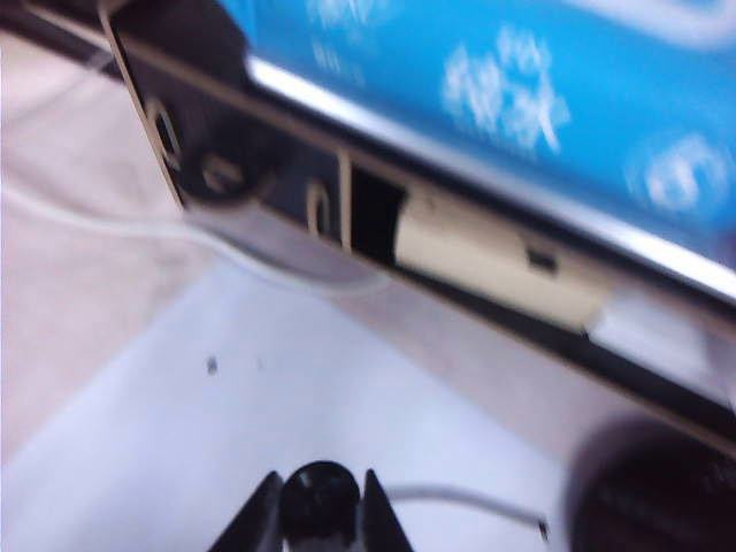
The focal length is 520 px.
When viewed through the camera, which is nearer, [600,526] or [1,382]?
[600,526]

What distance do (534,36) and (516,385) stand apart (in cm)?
17.0

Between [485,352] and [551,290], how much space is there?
0.068m

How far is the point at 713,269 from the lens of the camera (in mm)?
160

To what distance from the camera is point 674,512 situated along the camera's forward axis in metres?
0.226

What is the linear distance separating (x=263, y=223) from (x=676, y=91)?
21.8 centimetres

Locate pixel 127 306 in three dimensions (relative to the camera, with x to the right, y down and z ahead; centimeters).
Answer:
(-12.7, 1.7, 27.0)

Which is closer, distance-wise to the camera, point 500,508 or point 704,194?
point 704,194

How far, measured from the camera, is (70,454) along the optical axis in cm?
23.2

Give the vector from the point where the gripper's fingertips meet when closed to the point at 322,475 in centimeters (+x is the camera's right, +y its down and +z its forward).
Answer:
(-0.1, 0.0, 0.1)

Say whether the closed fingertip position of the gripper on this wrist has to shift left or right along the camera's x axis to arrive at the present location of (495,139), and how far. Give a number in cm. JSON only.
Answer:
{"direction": "right", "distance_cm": 4.7}

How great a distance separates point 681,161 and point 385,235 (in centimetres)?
12.3

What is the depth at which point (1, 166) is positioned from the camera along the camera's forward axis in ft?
1.021

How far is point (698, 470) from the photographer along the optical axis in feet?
0.751

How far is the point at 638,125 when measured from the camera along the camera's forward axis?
14.2 cm

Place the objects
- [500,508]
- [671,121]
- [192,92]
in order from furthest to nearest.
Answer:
[500,508] → [192,92] → [671,121]

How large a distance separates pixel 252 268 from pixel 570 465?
18.7 centimetres

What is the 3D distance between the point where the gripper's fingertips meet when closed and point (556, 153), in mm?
116

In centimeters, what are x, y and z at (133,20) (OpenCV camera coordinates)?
(-9.5, -10.1, 20.8)

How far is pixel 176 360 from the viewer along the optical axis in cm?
25.7

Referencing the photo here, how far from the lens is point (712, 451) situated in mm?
231

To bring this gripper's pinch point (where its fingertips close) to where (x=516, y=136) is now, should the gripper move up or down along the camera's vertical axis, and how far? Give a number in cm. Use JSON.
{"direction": "up", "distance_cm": 7.9}

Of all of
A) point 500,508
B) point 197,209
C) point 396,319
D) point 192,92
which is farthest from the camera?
point 197,209

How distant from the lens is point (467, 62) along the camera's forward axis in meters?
0.152

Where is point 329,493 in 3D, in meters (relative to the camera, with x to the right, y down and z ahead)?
(-0.008, 0.040, 0.095)

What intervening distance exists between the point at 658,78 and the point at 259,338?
20.3 cm

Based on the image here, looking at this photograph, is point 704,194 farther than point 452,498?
No
